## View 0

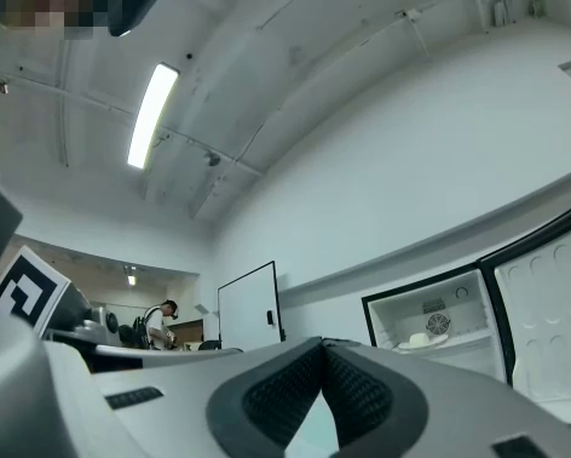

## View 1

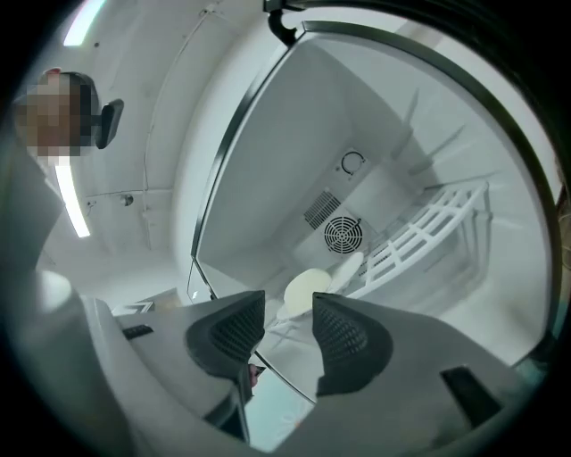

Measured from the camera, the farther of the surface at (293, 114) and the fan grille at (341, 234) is the fan grille at (341, 234).
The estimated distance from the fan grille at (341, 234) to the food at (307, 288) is fifteen centimetres.
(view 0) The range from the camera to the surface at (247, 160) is two hundred thirty-six centimetres.
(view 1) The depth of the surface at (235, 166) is fourteen centimetres.
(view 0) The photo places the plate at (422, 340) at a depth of forty-two centimetres.
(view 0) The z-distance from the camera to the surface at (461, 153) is seventy-five centimetres.
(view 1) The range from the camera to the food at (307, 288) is seventeen centimetres.
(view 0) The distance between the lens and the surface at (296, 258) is one hundred fifty-seven centimetres.
